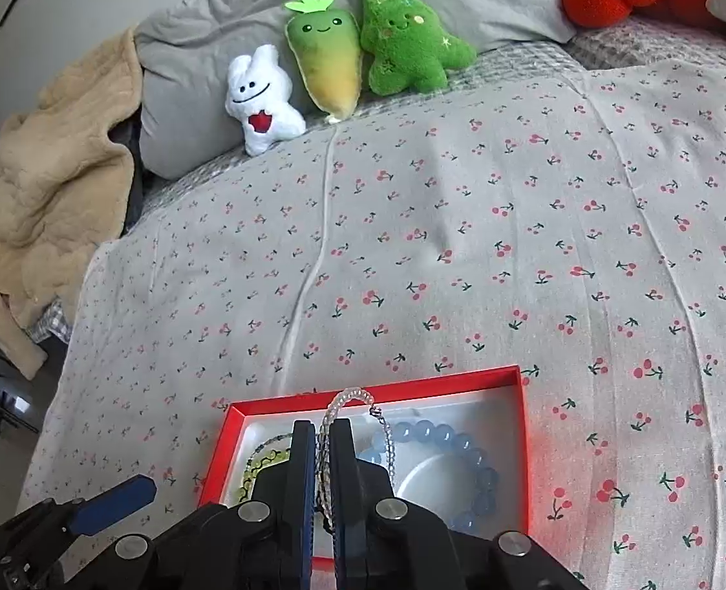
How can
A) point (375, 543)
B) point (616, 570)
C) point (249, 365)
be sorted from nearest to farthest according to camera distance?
1. point (375, 543)
2. point (616, 570)
3. point (249, 365)

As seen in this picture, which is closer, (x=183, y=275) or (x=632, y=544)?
(x=632, y=544)

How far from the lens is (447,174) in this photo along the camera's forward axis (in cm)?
35.0

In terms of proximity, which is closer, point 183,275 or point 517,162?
point 517,162

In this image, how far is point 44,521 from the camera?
0.131 metres

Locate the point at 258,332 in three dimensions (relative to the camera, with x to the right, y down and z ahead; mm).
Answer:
(-94, 33, 351)

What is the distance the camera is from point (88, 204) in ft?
2.530

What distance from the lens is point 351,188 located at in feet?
1.336

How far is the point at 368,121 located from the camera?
0.452 m

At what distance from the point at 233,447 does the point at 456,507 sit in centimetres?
14.6

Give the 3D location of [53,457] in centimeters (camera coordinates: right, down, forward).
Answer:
(-47.7, 24.4, 43.7)

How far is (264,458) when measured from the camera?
21.9cm

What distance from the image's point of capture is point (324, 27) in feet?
1.668

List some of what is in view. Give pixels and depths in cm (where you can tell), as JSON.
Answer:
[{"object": "beige blanket", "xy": [44, 197], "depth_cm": 76.0}, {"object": "clear crystal bracelet", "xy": [352, 395]}]

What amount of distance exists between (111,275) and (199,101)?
0.383 m

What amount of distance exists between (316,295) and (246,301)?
0.089 metres

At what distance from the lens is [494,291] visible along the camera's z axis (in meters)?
0.264

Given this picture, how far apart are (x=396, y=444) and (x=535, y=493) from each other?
3.24 inches
